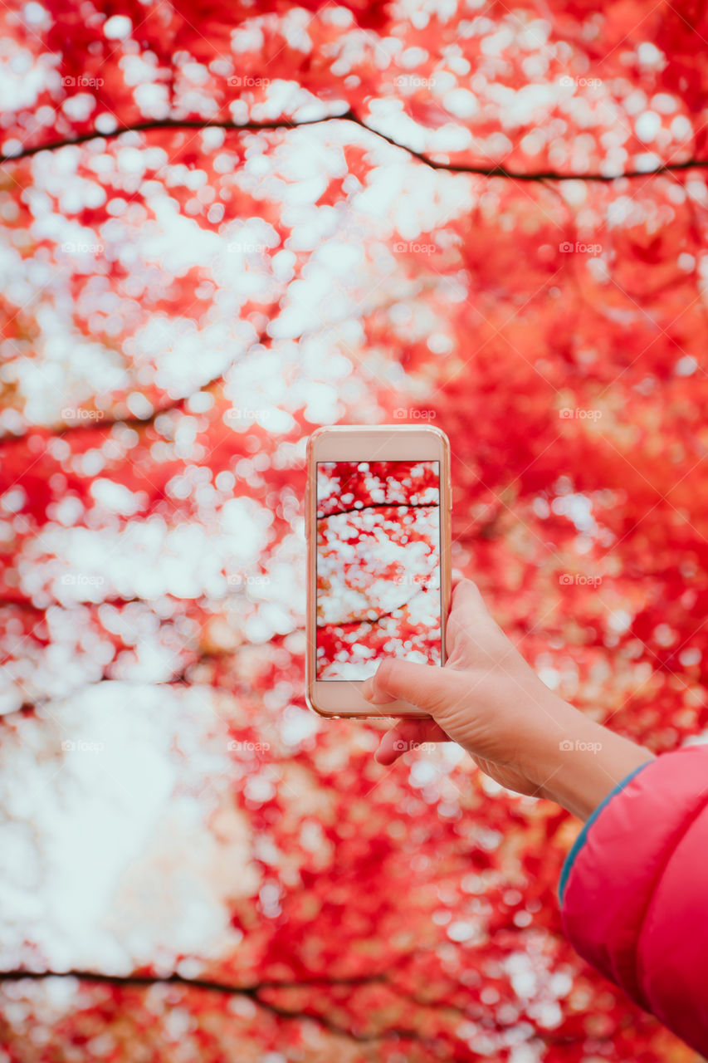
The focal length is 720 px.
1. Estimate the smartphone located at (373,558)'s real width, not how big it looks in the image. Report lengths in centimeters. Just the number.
7.2
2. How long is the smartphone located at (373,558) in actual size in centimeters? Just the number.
14.8
